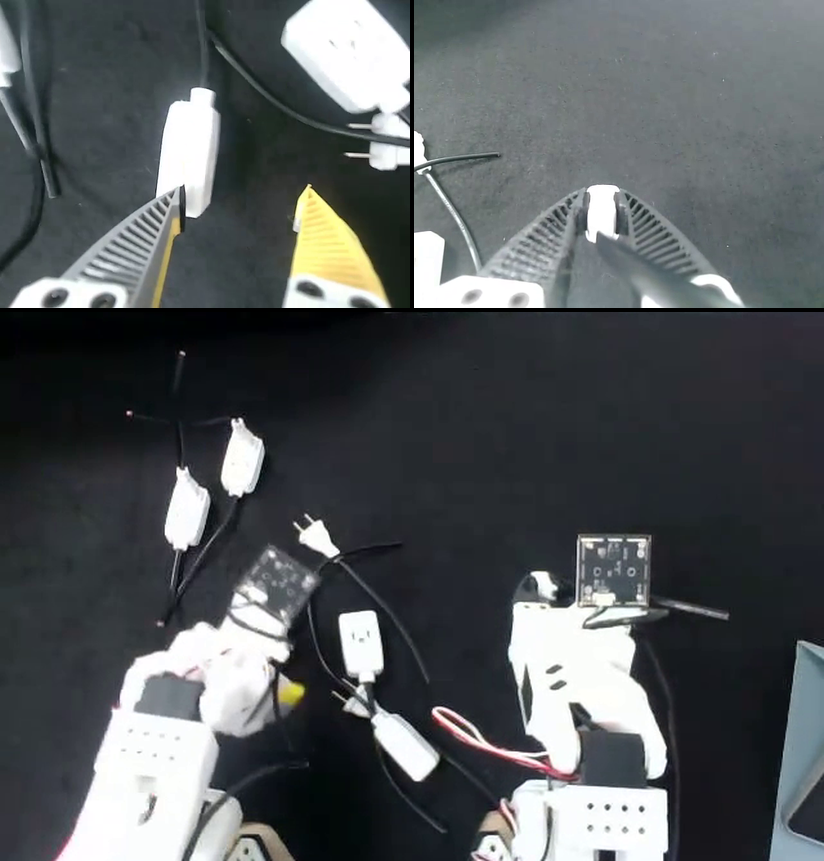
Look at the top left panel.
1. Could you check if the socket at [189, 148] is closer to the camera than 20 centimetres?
Yes.
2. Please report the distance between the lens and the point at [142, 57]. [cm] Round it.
15
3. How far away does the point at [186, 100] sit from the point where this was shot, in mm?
151
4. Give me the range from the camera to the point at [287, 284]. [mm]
145
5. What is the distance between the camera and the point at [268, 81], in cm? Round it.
14
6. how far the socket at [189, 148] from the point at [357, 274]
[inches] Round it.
3
